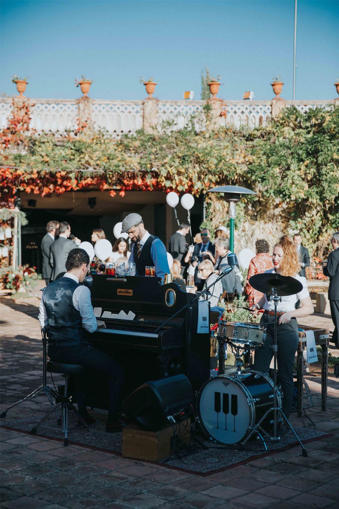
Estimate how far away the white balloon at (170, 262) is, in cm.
971.5
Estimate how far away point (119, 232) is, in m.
11.453
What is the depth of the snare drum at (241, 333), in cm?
497.3
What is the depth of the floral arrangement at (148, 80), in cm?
1495.3
